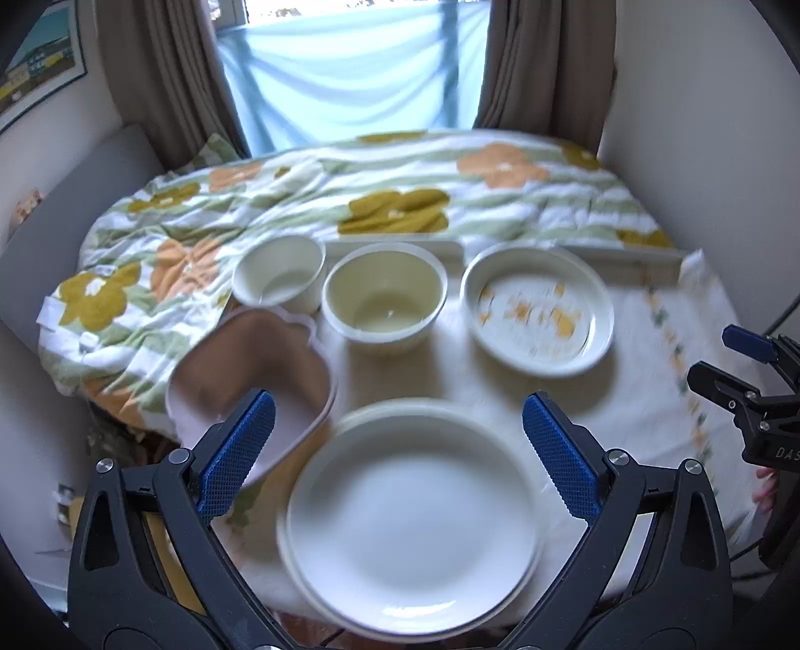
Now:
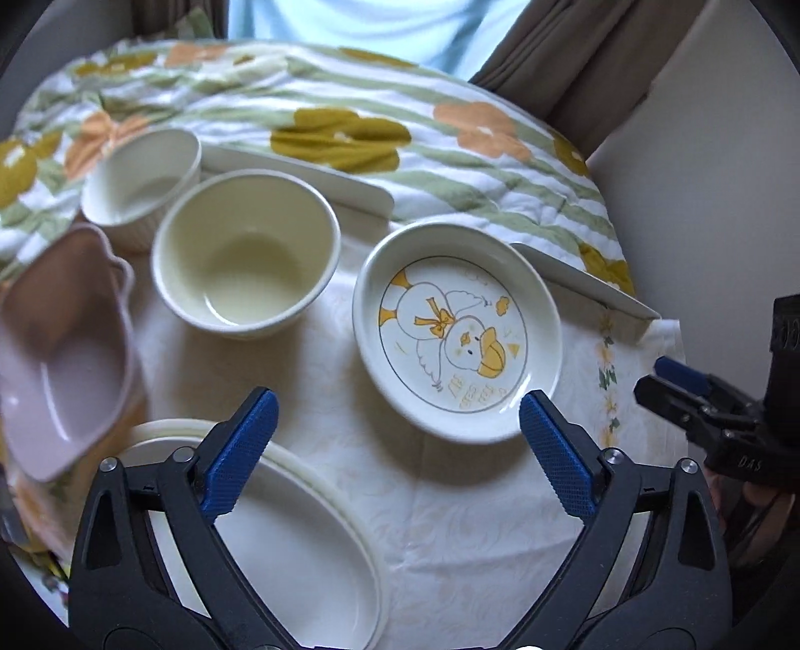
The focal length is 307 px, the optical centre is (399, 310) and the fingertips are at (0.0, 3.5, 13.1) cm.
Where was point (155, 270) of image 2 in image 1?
[328, 321]
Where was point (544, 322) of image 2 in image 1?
[594, 293]
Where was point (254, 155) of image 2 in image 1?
[349, 242]
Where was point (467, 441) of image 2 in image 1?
[564, 375]
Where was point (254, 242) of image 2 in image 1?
[382, 295]
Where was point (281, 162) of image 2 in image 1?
[373, 241]
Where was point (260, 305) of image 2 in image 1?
[399, 333]
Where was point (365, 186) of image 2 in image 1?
[439, 242]
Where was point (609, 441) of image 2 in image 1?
[678, 363]
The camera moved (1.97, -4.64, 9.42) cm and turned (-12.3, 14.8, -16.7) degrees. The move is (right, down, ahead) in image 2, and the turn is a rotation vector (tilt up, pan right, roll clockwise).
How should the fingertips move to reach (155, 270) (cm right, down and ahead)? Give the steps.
Same point in image 1: (328, 321)
Lens distortion: too large to triangulate
Depth by eye ~ 11.5 cm
Right of the camera ~ -12.1 cm
Down from the camera ~ -2.0 cm
Offset = (right, down, depth) - fingertips = (-12.1, -2.0, 11.5) - (0.0, 3.5, 13.1) = (-12.1, -5.5, -1.6) cm
Between the fingers? no
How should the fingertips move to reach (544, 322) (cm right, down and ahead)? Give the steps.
Same point in image 1: (594, 293)
Lens distortion: too large to triangulate
Depth by eye ~ 24.0 cm
Right of the camera ~ 12.3 cm
Down from the camera ~ 1.1 cm
Offset = (right, down, depth) - fingertips = (12.3, 1.1, 24.0) - (0.0, 3.5, 13.1) = (12.3, -2.4, 10.9) cm
Between the fingers? no
